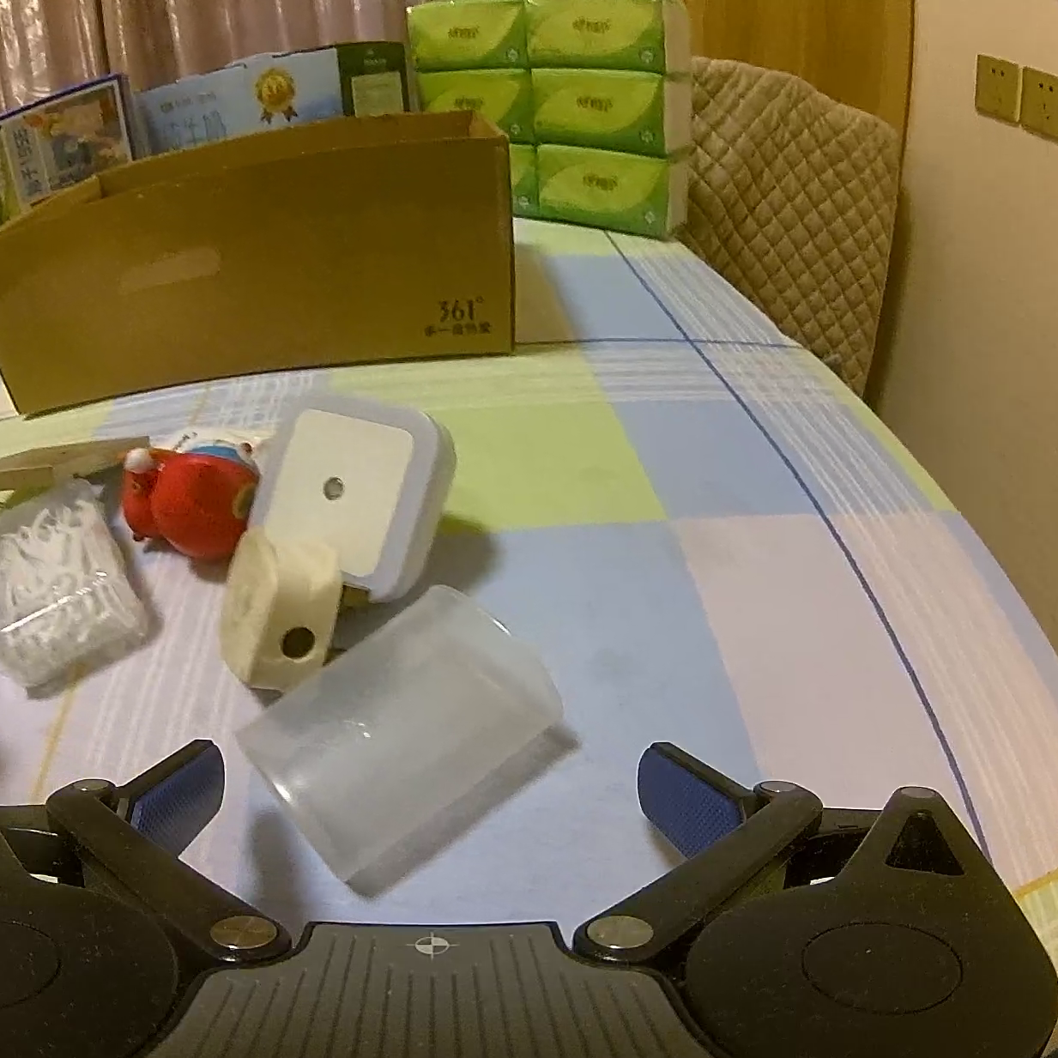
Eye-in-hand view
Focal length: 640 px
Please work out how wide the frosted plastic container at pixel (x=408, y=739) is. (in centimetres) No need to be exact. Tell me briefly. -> About 5 centimeters across.
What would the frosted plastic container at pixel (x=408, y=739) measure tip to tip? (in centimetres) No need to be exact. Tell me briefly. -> I'd put the frosted plastic container at pixel (x=408, y=739) at 8 centimeters.
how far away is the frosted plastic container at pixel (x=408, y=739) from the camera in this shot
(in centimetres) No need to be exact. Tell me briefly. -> Depth: 16 centimeters.
